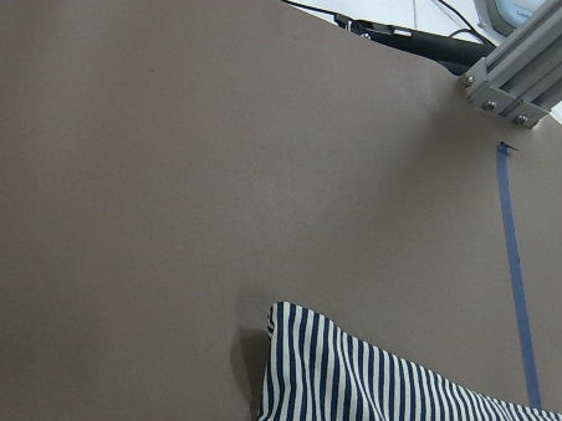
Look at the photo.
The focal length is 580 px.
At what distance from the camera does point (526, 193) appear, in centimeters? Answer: 46.4
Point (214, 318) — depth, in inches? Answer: 11.7
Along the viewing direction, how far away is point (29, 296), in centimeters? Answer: 26.0
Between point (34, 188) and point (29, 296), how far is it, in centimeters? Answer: 5.9
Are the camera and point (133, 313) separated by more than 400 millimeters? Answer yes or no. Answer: No.
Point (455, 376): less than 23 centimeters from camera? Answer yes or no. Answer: No.
